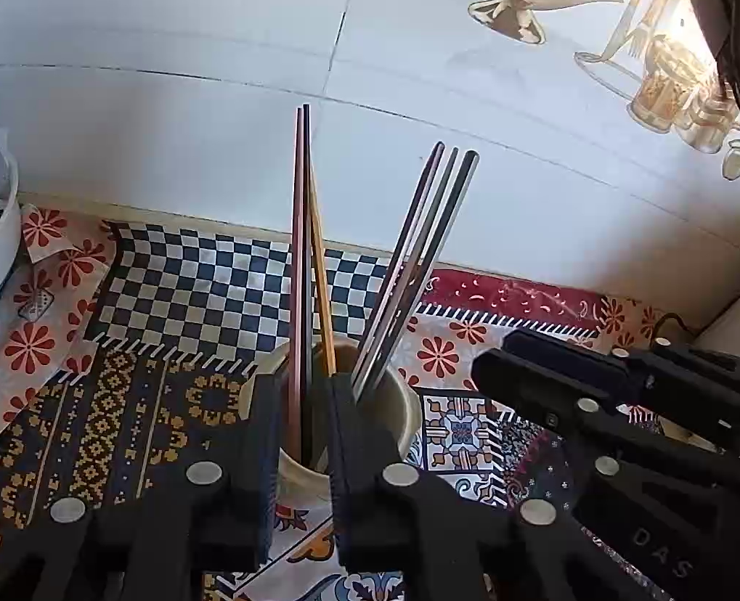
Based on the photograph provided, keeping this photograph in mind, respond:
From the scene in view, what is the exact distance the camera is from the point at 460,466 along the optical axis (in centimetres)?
33.6

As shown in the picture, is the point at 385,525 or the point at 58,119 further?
the point at 58,119

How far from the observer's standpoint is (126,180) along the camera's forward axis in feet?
1.008

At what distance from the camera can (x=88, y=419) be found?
0.262 meters

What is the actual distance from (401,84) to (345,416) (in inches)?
9.25

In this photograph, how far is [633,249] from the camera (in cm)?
40.1

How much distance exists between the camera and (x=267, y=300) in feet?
1.218

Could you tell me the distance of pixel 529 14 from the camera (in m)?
0.226

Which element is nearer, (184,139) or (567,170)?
(184,139)

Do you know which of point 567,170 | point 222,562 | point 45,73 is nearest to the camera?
point 222,562

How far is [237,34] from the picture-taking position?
229 millimetres

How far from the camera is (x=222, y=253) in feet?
1.186

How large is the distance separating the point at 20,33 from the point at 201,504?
323 millimetres

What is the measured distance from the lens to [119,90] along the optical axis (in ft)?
0.807

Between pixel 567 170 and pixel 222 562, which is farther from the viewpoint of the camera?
pixel 567 170

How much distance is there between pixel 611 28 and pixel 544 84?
6.8cm

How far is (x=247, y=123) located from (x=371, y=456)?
0.851 ft

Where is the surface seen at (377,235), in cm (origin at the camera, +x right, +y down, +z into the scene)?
(0.7, -5.4, 37.3)

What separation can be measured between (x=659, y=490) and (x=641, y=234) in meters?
0.370

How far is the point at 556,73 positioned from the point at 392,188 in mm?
153

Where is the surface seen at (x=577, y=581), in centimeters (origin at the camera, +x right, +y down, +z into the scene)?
(3.6, 4.7, 5.8)

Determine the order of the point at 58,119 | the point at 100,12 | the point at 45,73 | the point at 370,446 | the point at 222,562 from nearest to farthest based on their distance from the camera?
the point at 222,562 < the point at 370,446 < the point at 100,12 < the point at 45,73 < the point at 58,119

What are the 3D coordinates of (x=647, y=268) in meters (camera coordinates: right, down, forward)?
(0.309, -0.030, 0.424)
